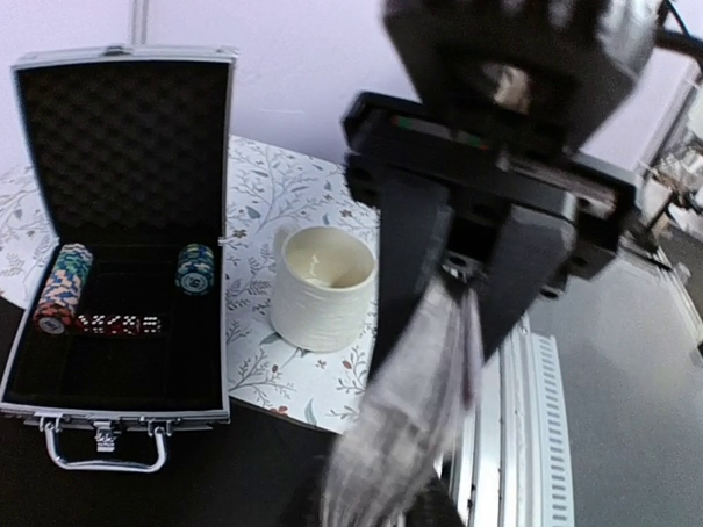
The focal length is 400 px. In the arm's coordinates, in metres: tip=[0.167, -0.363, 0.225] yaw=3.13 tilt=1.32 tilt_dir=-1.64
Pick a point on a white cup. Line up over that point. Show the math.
White cup: pixel (327, 268)
Where the gripper would land: below the picture
Offset right in the picture: about -0.003 m
Offset up in the picture: about 0.275 m
Picture right, in the arm's axes = (cos(yaw), sin(yaw)) = (cos(3.13), sin(3.13)) = (-1.000, 0.012)
Picture up, in the arm's axes = (-sin(yaw), cos(yaw)) = (-0.012, -1.000)
Move = offset right * picture right + offset up * picture up = -0.003 * (-1.000, 0.012) + 0.275 * (-0.012, -1.000) = (0.000, -0.275) m
Target = tip + move = (0.167, -0.363) + (0.000, -0.275) = (0.167, -0.638) m
Distance to move = sqrt(0.000^2 + (-0.275)^2) = 0.275 m
Lined up before moving (within 0.02 m)? 0.275 >= 0.02, so no
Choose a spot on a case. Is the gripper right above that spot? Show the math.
Case: pixel (124, 123)
Where the gripper would land: below the picture
Offset right in the picture: about -0.217 m
Offset up in the picture: about 0.272 m
Picture right, in the arm's axes = (cos(yaw), sin(yaw)) = (cos(3.13), sin(3.13)) = (-1.000, 0.012)
Picture up, in the arm's axes = (-sin(yaw), cos(yaw)) = (-0.012, -1.000)
Move = offset right * picture right + offset up * picture up = -0.217 * (-1.000, 0.012) + 0.272 * (-0.012, -1.000) = (0.214, -0.275) m
Target = tip + move = (0.167, -0.363) + (0.214, -0.275) = (0.381, -0.638) m
Distance to move = sqrt(0.214^2 + (-0.275)^2) = 0.348 m
Lined up (within 0.02 m)? 0.348 >= 0.02, so no
